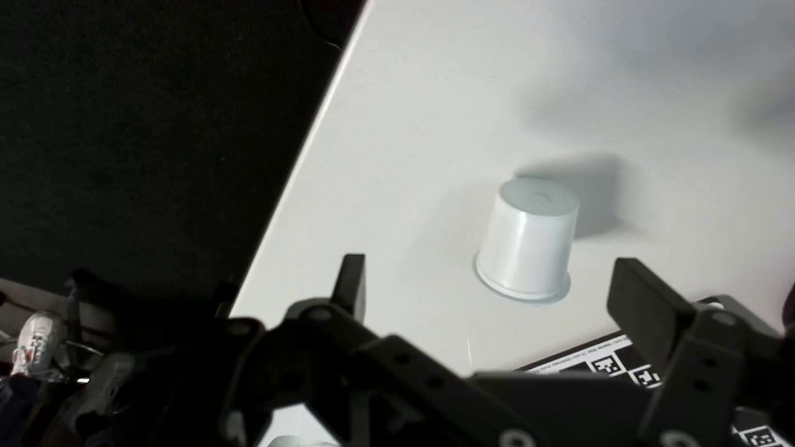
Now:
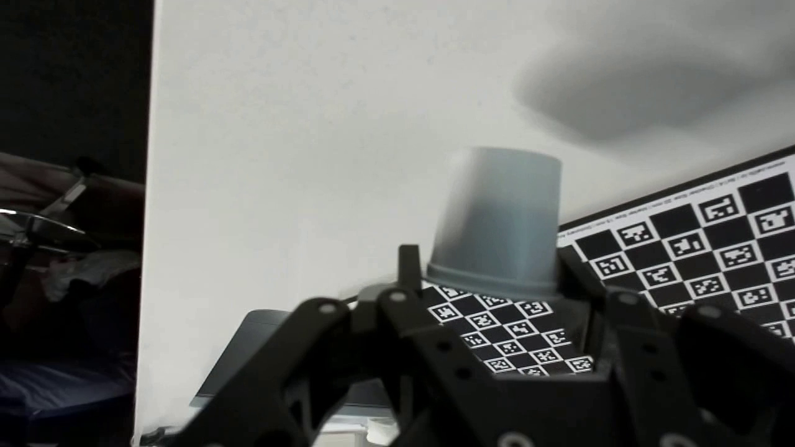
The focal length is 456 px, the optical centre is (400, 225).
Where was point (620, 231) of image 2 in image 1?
[593, 363]
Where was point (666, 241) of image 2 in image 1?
[631, 372]
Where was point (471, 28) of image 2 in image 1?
[469, 217]
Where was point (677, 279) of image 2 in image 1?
hidden
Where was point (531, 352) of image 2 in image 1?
out of view
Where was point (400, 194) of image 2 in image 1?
[418, 326]
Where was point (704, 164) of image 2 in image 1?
hidden
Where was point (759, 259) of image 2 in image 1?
hidden
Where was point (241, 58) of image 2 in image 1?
[323, 230]
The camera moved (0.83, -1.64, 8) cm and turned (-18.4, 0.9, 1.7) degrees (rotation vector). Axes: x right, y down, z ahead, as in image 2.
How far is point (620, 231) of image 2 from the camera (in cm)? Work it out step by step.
In image 1: (593, 363)
Lens distortion: small
Without the rotation = (593, 363) rotated by (18.4, -0.9, -1.7) degrees = (579, 207)
Disparity in x = 579 - 620 = -41 px
Pixels from centre = 579 - 400 = 179 px
Depth = (focal length * move right - pixels from centre * move ahead) / disparity = (456 * 0.83 - 179 * 8) / (-41) = (378.48 - 1432) / (-41) = -1053.52 / (-41) = 25.7 cm
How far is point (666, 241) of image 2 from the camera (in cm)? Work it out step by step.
In image 1: (631, 372)
Lens distortion: small
Without the rotation = (631, 372) rotated by (18.4, -0.9, -1.7) degrees = (614, 214)
Disparity in x = 614 - 666 = -52 px
Pixels from centre = 614 - 400 = 214 px
Depth = (focal length * move right - pixels from centre * move ahead) / disparity = (456 * 0.83 - 214 * 8) / (-52) = (378.48 - 1712) / (-52) = -1333.52 / (-52) = 25.6 cm
